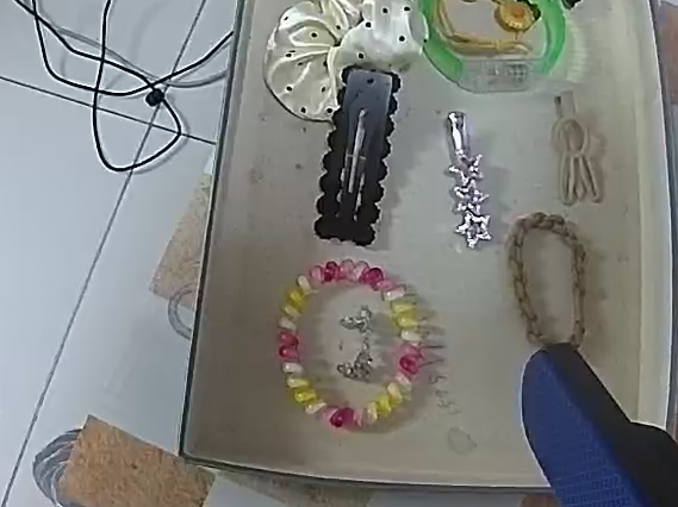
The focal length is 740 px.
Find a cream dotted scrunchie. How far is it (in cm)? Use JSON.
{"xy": [352, 22], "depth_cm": 34.6}
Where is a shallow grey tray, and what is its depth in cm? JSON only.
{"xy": [649, 99], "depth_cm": 32.8}
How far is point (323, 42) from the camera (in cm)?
34.7
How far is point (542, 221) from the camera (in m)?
0.322
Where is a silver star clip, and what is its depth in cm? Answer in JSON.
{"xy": [465, 182], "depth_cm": 32.8}
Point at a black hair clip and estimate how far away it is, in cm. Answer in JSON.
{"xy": [358, 170], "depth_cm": 33.2}
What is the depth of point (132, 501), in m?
0.301
